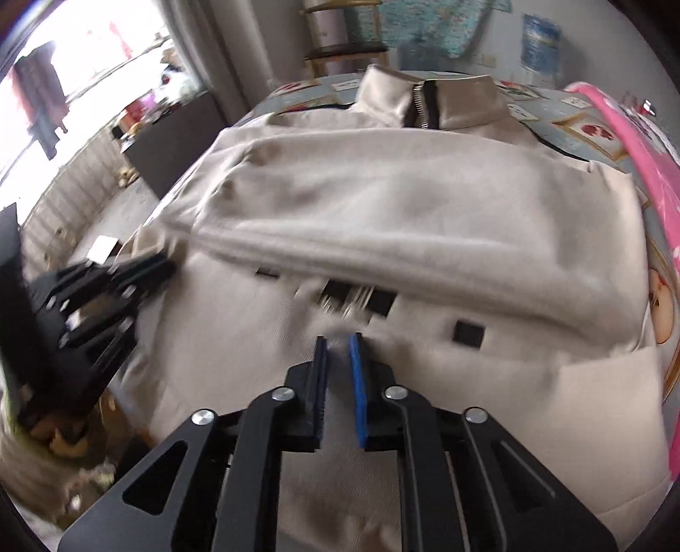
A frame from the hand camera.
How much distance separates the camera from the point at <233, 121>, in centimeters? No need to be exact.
I'd estimate 126 centimeters.

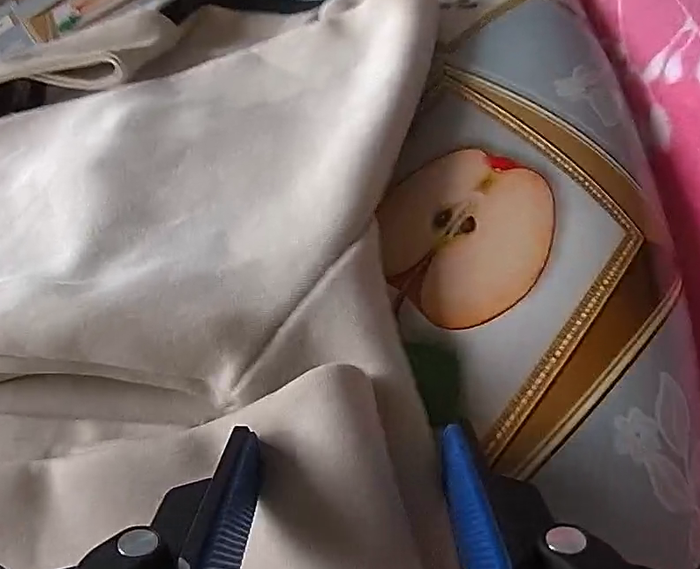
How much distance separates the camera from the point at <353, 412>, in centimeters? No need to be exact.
I'd estimate 12 centimeters.

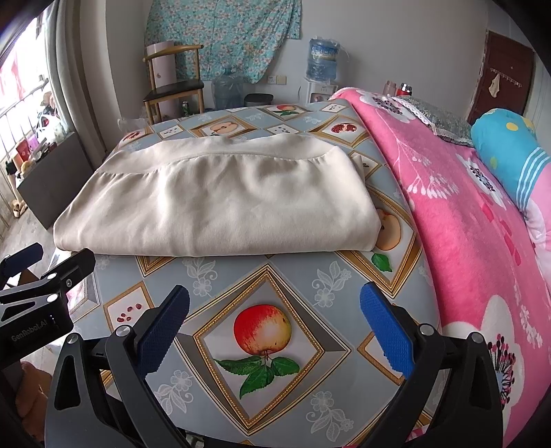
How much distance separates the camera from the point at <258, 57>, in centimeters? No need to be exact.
I'd estimate 143 centimeters.

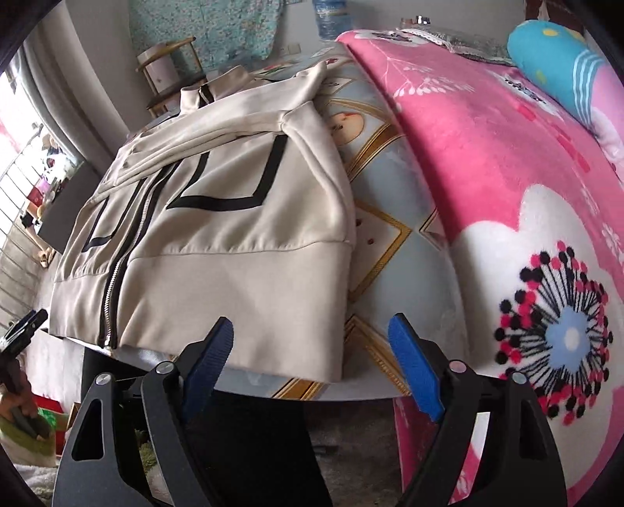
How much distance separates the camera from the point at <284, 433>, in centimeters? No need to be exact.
I'd estimate 18 centimeters.

